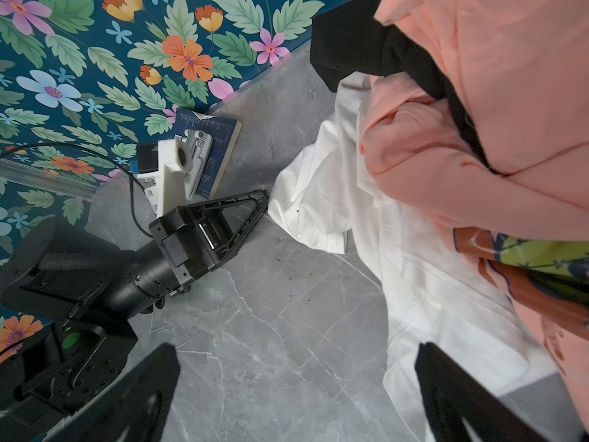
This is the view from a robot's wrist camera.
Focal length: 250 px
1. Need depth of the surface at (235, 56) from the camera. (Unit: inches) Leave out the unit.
15.9
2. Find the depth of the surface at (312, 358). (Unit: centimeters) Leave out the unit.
25.9
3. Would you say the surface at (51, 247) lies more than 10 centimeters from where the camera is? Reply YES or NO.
YES
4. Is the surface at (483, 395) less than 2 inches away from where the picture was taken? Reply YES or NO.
NO
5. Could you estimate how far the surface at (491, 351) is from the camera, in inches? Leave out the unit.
6.5
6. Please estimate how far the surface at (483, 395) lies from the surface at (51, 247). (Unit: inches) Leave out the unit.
10.9
